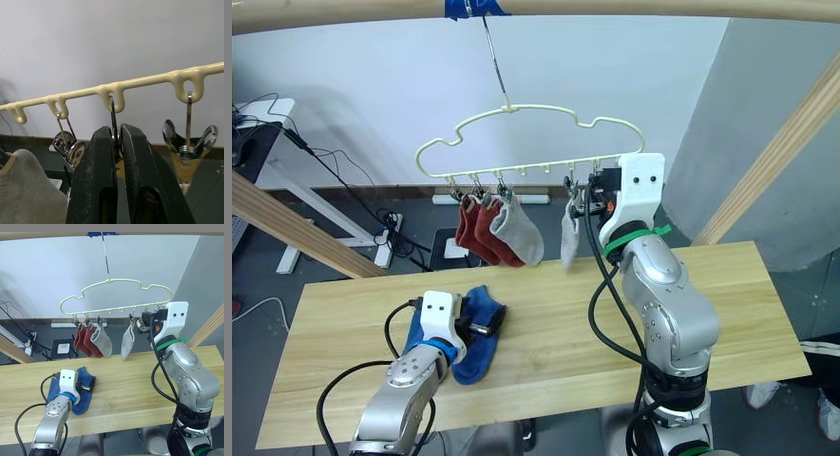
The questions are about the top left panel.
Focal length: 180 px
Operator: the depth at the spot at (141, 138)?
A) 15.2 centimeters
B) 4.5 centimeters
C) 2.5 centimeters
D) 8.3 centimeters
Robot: D
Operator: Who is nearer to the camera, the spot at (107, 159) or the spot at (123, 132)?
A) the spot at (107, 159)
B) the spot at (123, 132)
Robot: A
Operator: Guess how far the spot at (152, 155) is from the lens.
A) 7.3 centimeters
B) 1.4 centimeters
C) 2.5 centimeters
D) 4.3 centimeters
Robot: A
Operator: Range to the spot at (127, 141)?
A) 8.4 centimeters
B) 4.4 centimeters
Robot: A
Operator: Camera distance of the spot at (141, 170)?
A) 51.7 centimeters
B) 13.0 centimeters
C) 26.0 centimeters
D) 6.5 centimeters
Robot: D
